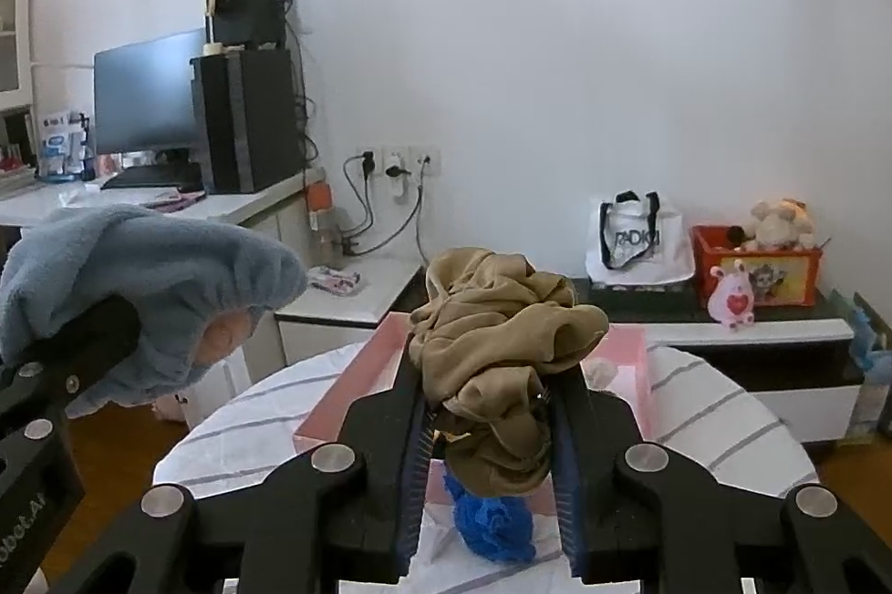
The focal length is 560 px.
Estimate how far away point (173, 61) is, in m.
1.657
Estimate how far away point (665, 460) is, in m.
0.076
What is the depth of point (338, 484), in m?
0.072
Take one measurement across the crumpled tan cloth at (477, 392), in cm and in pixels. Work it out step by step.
Actual size ≈ 4.5 cm
Edge pixels: (447, 465), (532, 265)
Size in pixels = sqrt((532 - 447)^2 + (465 - 265)^2) = 217 px
